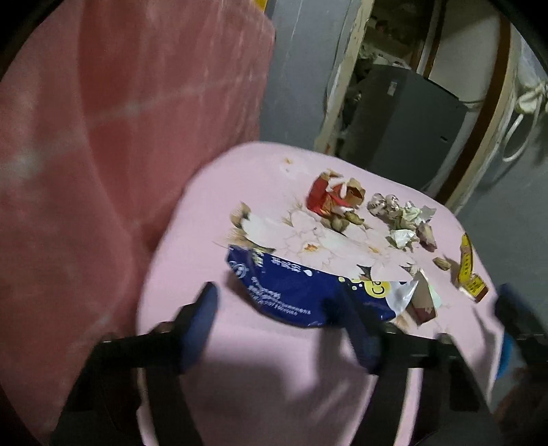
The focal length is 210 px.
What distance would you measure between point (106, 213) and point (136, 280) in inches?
2.73

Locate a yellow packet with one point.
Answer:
[467,270]

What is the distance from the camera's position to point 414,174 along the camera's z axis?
103.1 centimetres

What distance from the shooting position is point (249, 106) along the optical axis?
0.390m

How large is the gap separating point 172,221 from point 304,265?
0.128 metres

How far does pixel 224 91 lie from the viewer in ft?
0.775

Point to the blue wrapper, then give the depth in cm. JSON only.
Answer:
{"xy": [294, 292], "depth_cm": 12.6}

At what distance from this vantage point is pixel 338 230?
200 mm

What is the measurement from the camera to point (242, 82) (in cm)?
28.6

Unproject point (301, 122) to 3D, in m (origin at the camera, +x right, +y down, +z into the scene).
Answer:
(0.085, -0.349, 0.613)

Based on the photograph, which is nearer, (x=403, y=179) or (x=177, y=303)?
(x=177, y=303)

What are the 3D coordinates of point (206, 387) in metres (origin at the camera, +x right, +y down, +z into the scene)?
(-0.038, 0.085, 0.087)

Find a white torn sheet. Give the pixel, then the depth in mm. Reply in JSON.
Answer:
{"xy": [308, 236], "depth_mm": 179}

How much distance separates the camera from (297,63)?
47.1 cm

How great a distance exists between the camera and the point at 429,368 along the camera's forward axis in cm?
5.0

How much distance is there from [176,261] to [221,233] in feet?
0.140

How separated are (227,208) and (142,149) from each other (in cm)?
9.2

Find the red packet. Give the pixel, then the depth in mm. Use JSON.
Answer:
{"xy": [322, 199], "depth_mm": 209}

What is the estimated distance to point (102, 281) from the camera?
94 millimetres

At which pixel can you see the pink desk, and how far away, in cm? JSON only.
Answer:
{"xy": [239, 360], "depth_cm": 10.2}

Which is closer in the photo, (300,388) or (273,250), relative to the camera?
(300,388)

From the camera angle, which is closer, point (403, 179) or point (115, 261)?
point (115, 261)
